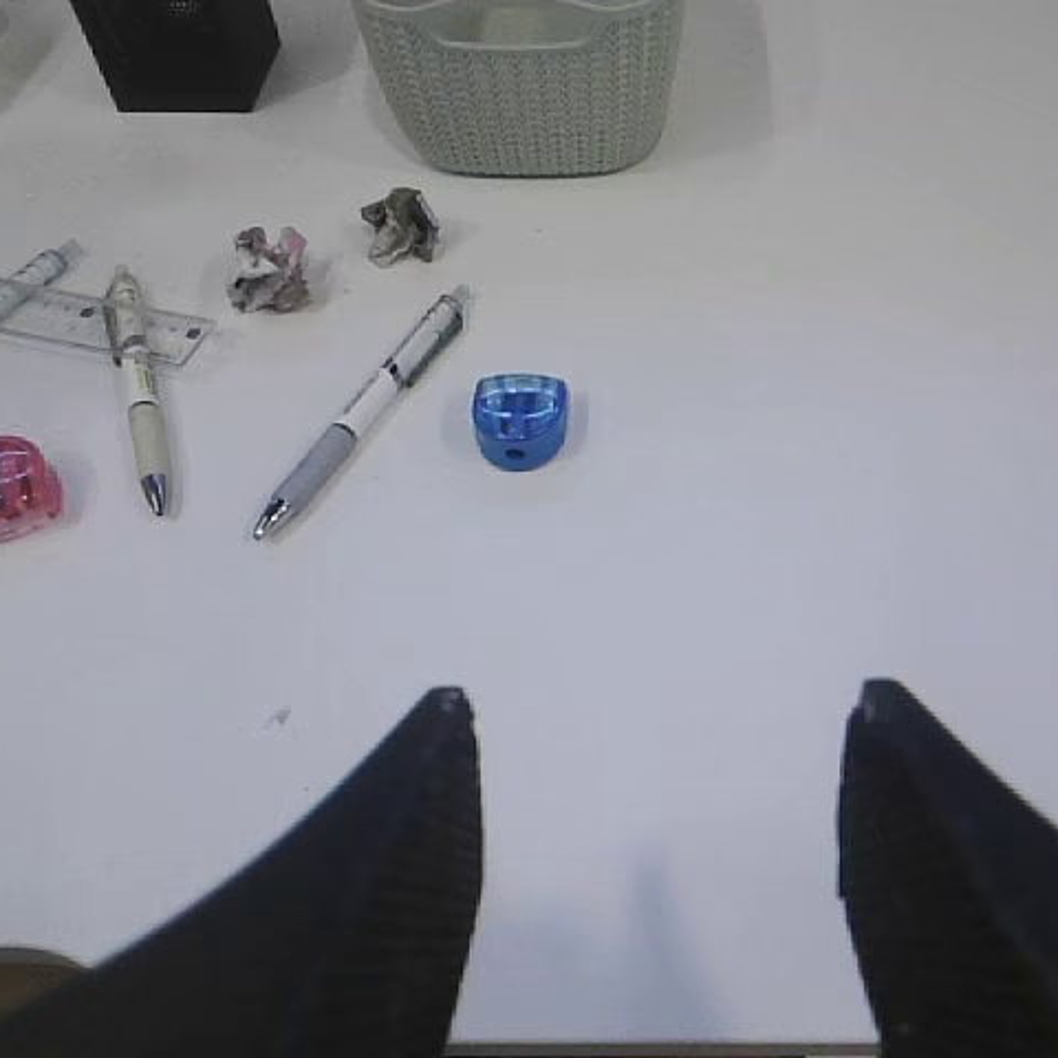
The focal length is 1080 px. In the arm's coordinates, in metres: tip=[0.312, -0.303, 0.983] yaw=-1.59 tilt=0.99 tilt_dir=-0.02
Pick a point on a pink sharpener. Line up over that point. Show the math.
Pink sharpener: at (7, 483)
Where the gripper would land: (643, 993)
Error right in the image ≈ -0.233 m
Error up in the image ≈ 0.177 m
Image right, in the arm's axes = (cos(yaw), sin(yaw)) = (cos(-1.59), sin(-1.59)) = (-0.019, -1.000)
Image up, in the arm's axes = (-sin(yaw), cos(yaw)) = (1.000, -0.019)
Move = error right × image right + error up × image up = -0.233 × (-0.019, -1.000) + 0.177 × (1.000, -0.019) = (0.181, 0.230) m
Goal = tip + move = (0.312, -0.303) + (0.181, 0.230) = (0.493, -0.073) m
Length of the move = √(0.181² + 0.230²) = 0.293 m
Lined up before moving (within 0.02 m)? 0.293 ≥ 0.02, so no
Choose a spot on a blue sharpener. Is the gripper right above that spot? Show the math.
Blue sharpener: at (521, 408)
Where the gripper would land: (643, 993)
Error right in the image ≈ -0.047 m
Error up in the image ≈ 0.210 m
Image right, in the arm's axes = (cos(yaw), sin(yaw)) = (cos(-1.59), sin(-1.59)) = (-0.019, -1.000)
Image up, in the arm's axes = (-sin(yaw), cos(yaw)) = (1.000, -0.019)
Move = error right × image right + error up × image up = -0.047 × (-0.019, -1.000) + 0.210 × (1.000, -0.019) = (0.211, 0.043) m
Goal = tip + move = (0.312, -0.303) + (0.211, 0.043) = (0.523, -0.260) m
Length of the move = √(0.211² + 0.043²) = 0.215 m
Lined up (within 0.02 m)? 0.215 ≥ 0.02, so no
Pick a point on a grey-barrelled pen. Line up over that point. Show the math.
Grey-barrelled pen: at (444, 320)
Where the gripper would land: (643, 993)
Error right in the image ≈ -0.085 m
Error up in the image ≈ 0.268 m
Image right, in the arm's axes = (cos(yaw), sin(yaw)) = (cos(-1.59), sin(-1.59)) = (-0.019, -1.000)
Image up, in the arm's axes = (-sin(yaw), cos(yaw)) = (1.000, -0.019)
Move = error right × image right + error up × image up = -0.085 × (-0.019, -1.000) + 0.268 × (1.000, -0.019) = (0.270, 0.080) m
Goal = tip + move = (0.312, -0.303) + (0.270, 0.080) = (0.582, -0.223) m
Length of the move = √(0.270² + 0.080²) = 0.282 m
Lined up before moving (within 0.02 m)? 0.282 ≥ 0.02, so no
